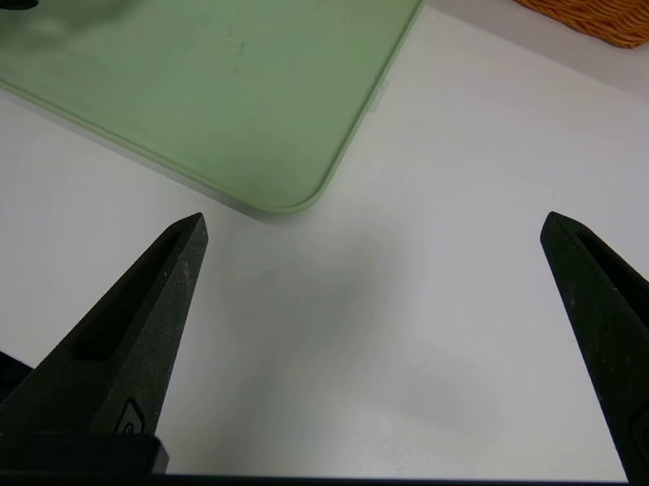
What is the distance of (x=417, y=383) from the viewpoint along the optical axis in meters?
0.267

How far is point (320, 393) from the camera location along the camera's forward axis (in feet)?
0.860

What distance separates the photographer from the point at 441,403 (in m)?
0.264

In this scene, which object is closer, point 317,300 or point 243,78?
point 317,300

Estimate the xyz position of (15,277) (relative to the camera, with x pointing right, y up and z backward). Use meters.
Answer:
(-0.190, -0.021, -0.272)

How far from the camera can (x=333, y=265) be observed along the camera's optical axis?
11.26 inches

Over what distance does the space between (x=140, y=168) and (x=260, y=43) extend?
0.425 feet

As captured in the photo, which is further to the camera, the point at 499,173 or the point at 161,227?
the point at 499,173

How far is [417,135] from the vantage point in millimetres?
319

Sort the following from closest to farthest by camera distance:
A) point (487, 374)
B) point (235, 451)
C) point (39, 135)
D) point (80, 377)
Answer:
point (80, 377) → point (235, 451) → point (487, 374) → point (39, 135)

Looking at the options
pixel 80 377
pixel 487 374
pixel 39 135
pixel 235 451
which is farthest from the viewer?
pixel 39 135

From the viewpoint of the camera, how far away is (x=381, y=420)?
259 millimetres

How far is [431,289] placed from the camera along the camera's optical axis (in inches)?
11.23

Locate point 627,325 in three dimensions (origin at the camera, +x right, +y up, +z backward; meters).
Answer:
(0.055, -0.015, -0.078)

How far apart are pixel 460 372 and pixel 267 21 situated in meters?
0.290

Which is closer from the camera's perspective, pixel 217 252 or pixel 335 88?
pixel 217 252

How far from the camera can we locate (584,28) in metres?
0.353

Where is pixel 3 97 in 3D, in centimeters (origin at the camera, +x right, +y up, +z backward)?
(-22.3, 10.1, -30.7)

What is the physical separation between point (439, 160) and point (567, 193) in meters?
0.096

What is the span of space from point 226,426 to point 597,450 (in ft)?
0.736

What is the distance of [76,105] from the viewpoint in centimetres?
30.7

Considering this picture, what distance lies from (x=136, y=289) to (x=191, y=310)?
0.191 m
